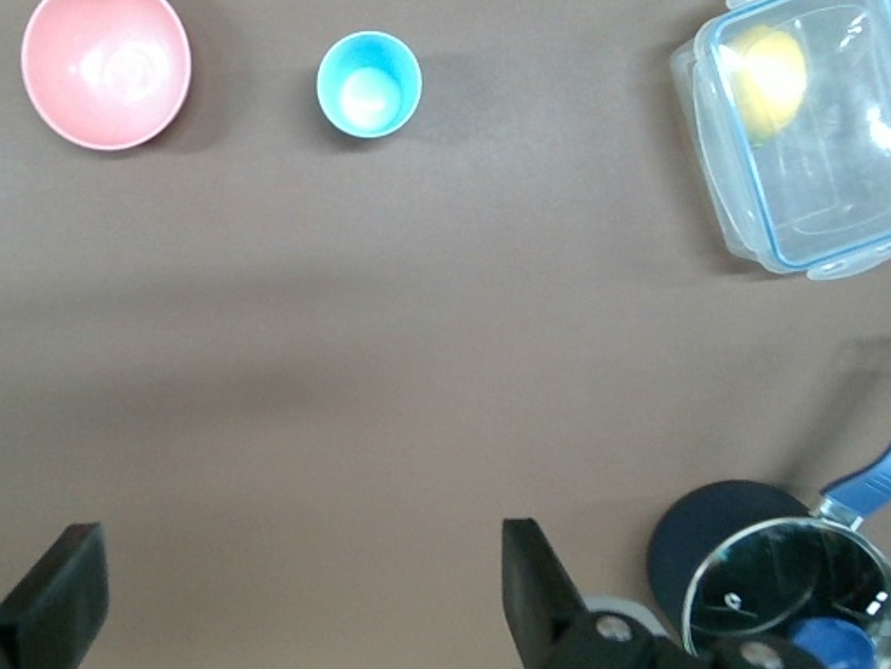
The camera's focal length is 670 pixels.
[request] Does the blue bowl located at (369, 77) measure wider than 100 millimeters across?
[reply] No
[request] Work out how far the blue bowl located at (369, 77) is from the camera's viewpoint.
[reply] From the viewpoint of this photo, the blue bowl located at (369, 77) is 0.560 meters away.
